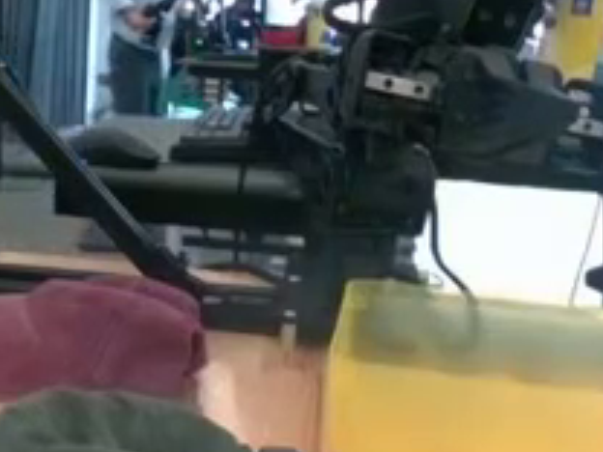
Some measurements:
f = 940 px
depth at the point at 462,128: 59 cm.
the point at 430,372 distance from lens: 53 cm.
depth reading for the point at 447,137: 60 cm.
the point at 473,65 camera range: 58 cm.
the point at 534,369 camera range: 66 cm.
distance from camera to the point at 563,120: 57 cm.
